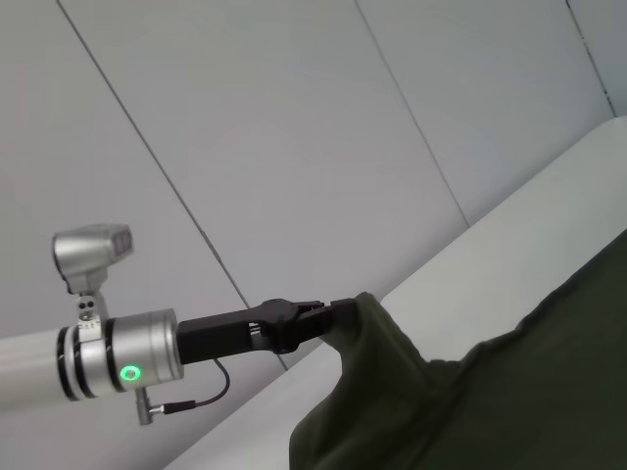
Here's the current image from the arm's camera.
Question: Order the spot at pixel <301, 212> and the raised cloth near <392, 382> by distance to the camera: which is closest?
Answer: The raised cloth near <392, 382> is closer to the camera.

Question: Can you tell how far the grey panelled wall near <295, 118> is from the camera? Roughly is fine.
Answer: Approximately 87 centimeters.

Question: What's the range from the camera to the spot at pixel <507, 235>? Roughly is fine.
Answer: 85 centimeters or so.

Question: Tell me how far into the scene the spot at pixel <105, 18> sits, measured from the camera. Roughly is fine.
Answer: It's 75 centimeters away.

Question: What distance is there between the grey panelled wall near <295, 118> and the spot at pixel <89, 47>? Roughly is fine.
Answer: Looks like 29 centimeters.

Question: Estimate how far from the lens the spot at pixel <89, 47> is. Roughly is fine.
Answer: Roughly 74 centimeters from the viewpoint.

